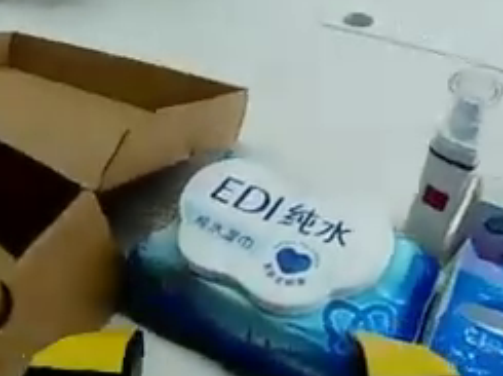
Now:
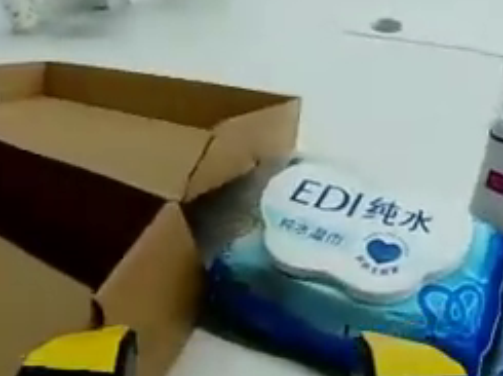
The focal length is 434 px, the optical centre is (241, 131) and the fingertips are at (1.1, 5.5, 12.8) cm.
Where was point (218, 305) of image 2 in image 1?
[134, 294]
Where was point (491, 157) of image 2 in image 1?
[429, 172]
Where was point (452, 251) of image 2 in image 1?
[367, 268]
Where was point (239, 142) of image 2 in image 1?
[175, 132]
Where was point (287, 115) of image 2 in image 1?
[231, 107]
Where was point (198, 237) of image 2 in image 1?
[116, 226]
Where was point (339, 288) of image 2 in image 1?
[243, 294]
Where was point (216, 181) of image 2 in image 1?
[140, 171]
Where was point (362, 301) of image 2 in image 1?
[264, 309]
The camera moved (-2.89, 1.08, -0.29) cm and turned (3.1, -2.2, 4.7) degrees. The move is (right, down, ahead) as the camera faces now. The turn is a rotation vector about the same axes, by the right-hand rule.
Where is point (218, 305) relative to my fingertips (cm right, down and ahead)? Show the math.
In image 1: (134, 294)
Lens distortion: too large to triangulate
Depth: about 22.3 cm
Right of the camera: about -1.2 cm
Down from the camera: about 9.4 cm
Offset = (right, down, depth) - fingertips = (-1.2, 9.4, 22.3) - (1.1, 5.5, 12.8) = (-2.3, 3.9, 9.5) cm
Is that point where the fingertips would close? no
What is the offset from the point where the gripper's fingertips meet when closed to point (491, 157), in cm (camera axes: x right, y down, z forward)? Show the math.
In image 1: (429, 172)
Lens distortion: too large to triangulate
Depth: about 21.5 cm
Right of the camera: about 14.1 cm
Down from the camera: about 1.4 cm
Offset = (right, down, depth) - fingertips = (14.1, 1.4, 21.5) - (1.1, 5.5, 12.8) = (13.0, -4.1, 8.7) cm
Is that point where the fingertips would close? no
